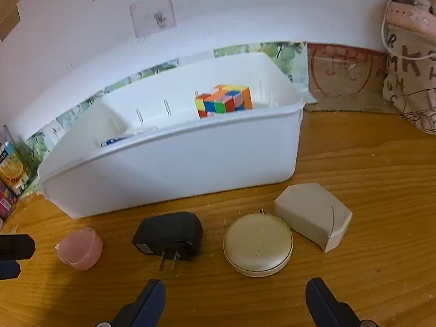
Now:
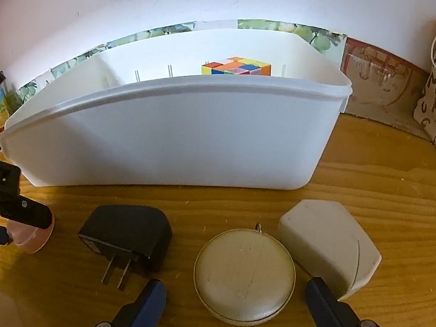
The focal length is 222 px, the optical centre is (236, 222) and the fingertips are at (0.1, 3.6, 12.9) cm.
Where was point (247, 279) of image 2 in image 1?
[259, 245]
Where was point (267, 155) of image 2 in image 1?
[257, 162]
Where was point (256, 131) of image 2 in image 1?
[245, 148]
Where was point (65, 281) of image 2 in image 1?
[123, 281]
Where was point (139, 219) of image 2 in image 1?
[178, 221]
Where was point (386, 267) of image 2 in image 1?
[364, 223]
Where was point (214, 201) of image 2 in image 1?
[228, 201]
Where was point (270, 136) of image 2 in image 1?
[255, 149]
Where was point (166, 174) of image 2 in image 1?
[188, 188]
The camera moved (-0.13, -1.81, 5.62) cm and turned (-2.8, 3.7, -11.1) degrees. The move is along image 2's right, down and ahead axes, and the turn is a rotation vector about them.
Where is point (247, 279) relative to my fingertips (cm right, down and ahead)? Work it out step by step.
In image 1: (259, 245)
Lens distortion: small
With the camera's turn undone = (259, 245) rotated by (2.8, -3.7, 11.1) degrees = (241, 237)
Shift in y = 237 - 279 = -42 px
Pixels from centre = 237 - 222 = 15 px
Depth = (focal length · move down - pixels from centre · move ahead) / shift = (222 · (-1.81) - 15 · 5.62) / (-42) = (-401.82 - 84.3) / (-42) = -486.12 / (-42) = 11.6 cm
Right of the camera = (x - centre x) · depth / focal length = (247 - 236) · 11.6 / 222 = 0.6 cm
Down from the camera = (y - centre y) · depth / focal length = (279 - 222) · 11.6 / 222 = 3.0 cm
From the fingertips = (right, down, depth) - fingertips = (0.6, 3.0, 11.6) - (0.1, 3.6, 12.9) = (0.5, -0.6, -1.3) cm
Is that point where the fingertips would close? yes
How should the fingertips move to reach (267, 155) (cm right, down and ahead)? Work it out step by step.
In image 1: (257, 162)
Lens distortion: too large to triangulate
Depth by eye ≈ 12.9 cm
Right of the camera = (x - centre x) · depth / focal length = (267 - 236) · 12.9 / 222 = 1.8 cm
Down from the camera = (y - centre y) · depth / focal length = (155 - 222) · 12.9 / 222 = -3.9 cm
From the fingertips = (right, down, depth) - fingertips = (1.8, -3.9, 12.9) - (0.1, 3.6, 12.9) = (1.7, -7.5, 0.0) cm
Is that point where the fingertips would close? no
